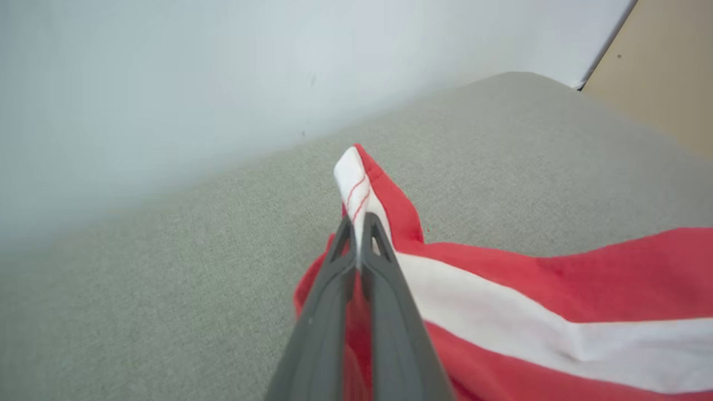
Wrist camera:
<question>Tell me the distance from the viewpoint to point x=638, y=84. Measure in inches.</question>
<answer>33 in.</answer>
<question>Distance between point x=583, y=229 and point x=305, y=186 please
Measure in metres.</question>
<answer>0.26 m.</answer>
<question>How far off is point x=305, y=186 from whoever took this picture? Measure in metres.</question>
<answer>0.26 m.</answer>
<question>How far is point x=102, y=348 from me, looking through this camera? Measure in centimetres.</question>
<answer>16 cm.</answer>
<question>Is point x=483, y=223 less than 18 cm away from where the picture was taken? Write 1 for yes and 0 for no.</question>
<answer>0</answer>
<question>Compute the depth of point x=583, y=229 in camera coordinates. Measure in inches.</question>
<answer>9 in.</answer>
